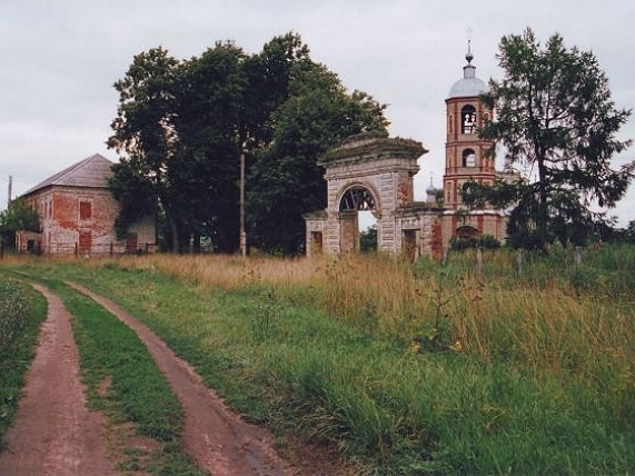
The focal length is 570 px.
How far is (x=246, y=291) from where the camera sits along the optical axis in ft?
47.2

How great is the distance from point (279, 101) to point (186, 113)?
634 cm

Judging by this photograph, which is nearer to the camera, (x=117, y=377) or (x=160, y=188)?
(x=117, y=377)

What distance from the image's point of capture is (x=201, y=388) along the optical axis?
6.93 meters

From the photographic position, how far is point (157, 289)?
55.4 ft

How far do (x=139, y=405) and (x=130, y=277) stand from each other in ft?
52.0

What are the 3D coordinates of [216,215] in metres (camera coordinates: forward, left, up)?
(37.42, 6.73, 1.52)

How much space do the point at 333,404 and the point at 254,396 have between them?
149 centimetres

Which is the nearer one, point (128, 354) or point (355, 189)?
point (128, 354)

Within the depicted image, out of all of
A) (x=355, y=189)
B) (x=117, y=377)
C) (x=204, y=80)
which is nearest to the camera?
(x=117, y=377)

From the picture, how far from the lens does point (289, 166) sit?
27.6 m

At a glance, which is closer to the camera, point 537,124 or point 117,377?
point 117,377

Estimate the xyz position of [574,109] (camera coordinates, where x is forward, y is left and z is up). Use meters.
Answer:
(16.99, -7.64, 3.82)

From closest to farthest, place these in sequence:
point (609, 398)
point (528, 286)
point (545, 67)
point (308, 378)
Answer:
point (609, 398) → point (308, 378) → point (528, 286) → point (545, 67)

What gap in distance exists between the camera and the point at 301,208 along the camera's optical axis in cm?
2882

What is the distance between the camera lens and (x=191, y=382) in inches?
284

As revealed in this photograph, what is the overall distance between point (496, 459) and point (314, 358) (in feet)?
9.03

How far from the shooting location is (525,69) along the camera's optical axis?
1708 cm

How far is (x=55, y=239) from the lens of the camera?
38968 mm

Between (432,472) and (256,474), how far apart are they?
147 centimetres

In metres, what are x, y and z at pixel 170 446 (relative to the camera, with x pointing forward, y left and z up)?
(4.96, 1.30, -1.84)

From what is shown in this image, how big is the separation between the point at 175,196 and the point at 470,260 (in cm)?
2455

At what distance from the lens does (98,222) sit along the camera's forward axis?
40524mm
